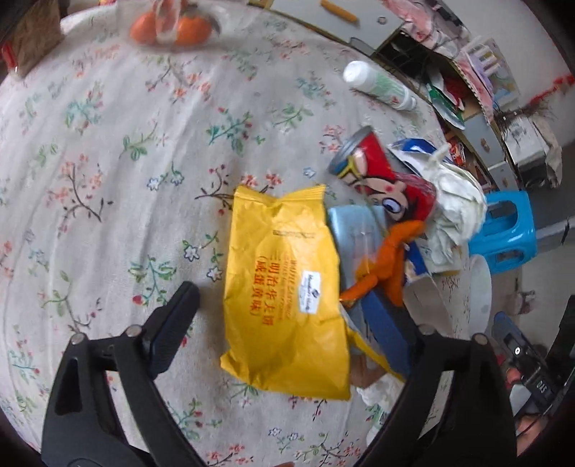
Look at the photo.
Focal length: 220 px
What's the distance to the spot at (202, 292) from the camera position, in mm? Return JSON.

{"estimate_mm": 114}

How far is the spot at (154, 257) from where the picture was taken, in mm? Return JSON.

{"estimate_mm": 107}

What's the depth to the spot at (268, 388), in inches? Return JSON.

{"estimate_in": 3.6}

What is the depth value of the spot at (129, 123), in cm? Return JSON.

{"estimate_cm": 11.4}

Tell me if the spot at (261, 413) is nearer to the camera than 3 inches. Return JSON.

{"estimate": false}

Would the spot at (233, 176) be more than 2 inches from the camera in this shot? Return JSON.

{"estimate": true}

